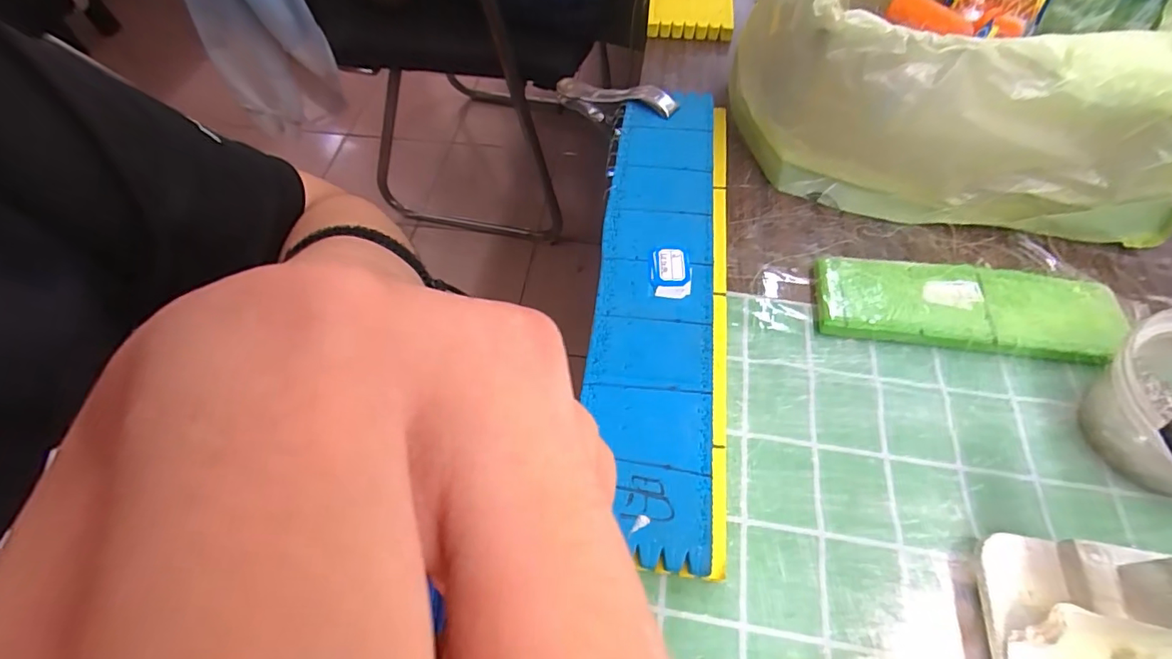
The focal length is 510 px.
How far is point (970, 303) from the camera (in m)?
0.315
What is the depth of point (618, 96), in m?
0.427
